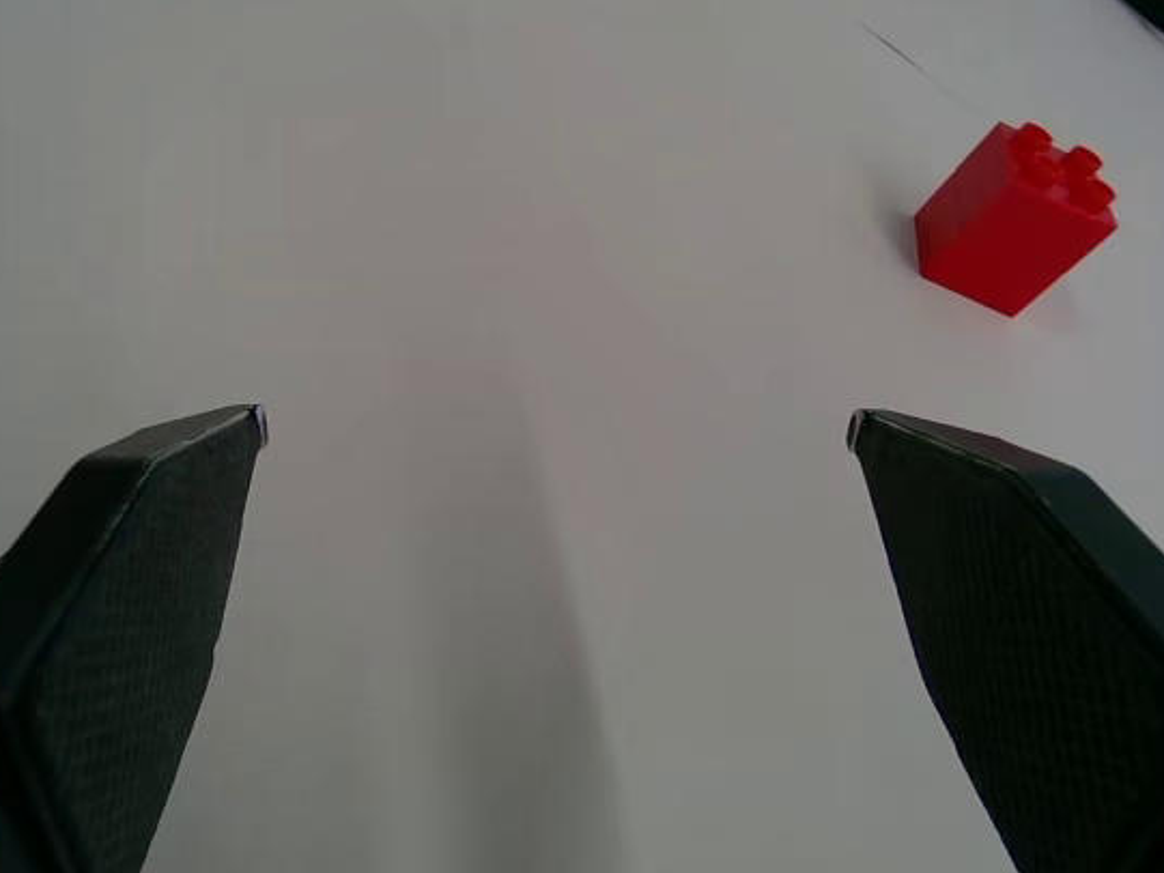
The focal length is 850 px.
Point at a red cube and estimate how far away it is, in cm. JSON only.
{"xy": [1016, 213], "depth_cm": 22.7}
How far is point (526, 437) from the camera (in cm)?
16.5
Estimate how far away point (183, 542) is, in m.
0.08
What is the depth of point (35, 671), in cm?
5.4
